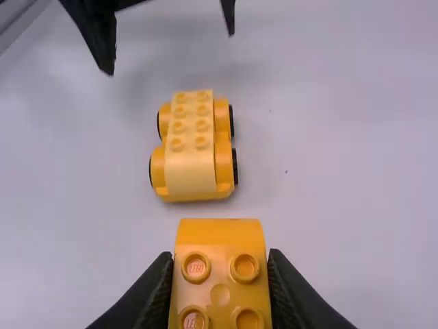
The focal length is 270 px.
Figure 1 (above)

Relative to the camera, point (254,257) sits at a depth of 8.5 cm.
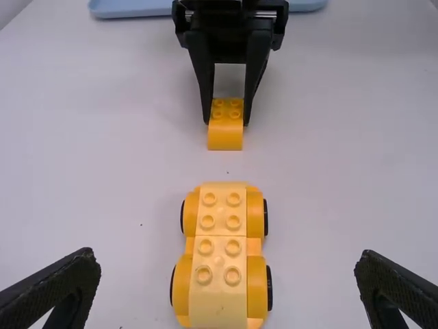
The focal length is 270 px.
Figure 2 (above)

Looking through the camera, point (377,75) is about 30.1 cm away.
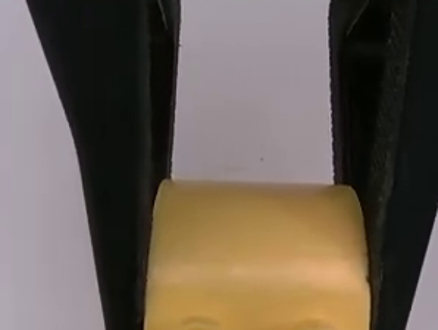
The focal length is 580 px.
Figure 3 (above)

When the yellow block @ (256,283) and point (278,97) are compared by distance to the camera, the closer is the yellow block @ (256,283).
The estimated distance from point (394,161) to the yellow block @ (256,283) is 2.5 cm.
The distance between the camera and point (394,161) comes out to 7.5 cm.
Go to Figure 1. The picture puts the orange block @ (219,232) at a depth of 9.4 cm.
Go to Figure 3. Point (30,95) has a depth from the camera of 31.0 cm.
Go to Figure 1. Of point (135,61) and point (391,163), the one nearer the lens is point (391,163).
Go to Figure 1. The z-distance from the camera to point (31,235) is 18.7 cm.
